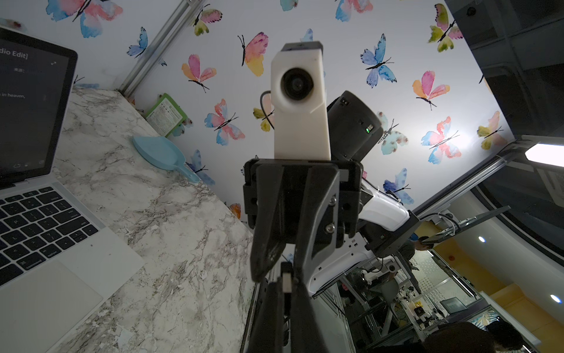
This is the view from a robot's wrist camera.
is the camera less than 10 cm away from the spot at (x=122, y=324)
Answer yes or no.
No.
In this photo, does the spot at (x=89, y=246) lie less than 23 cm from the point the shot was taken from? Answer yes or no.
No.
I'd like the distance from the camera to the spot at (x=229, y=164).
77.6 cm.
